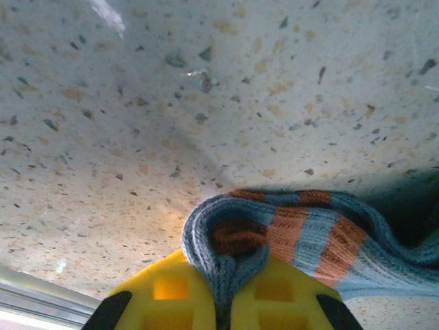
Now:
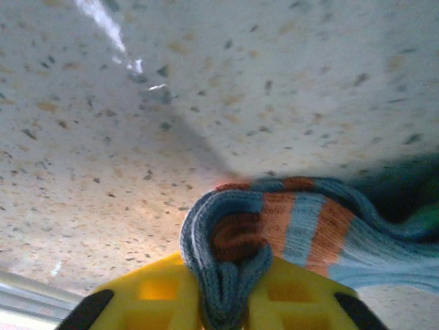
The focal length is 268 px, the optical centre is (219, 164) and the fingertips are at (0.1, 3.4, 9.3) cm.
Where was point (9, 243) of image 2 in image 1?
[22, 242]
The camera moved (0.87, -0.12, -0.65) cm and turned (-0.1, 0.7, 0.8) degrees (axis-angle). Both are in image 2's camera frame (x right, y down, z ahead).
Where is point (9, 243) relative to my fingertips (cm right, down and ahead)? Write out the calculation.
Match in image 1: (22, 242)
Lens distortion: small
With the camera's turn undone = (22, 242) rotated by (0.1, -0.7, -0.8) degrees = (18, 245)
Shift in x = 18 − 9 = 9 px, too small to triangulate
Depth ≈ 11.8 cm
Right of the camera ≈ -9.4 cm
Down from the camera ≈ 3.5 cm
Offset = (right, down, depth) − fingertips = (-9.4, 3.5, 11.8) − (0.1, 3.4, 9.3) = (-9.5, 0.1, 2.5) cm
If I closed now, would that point be between the fingertips? no
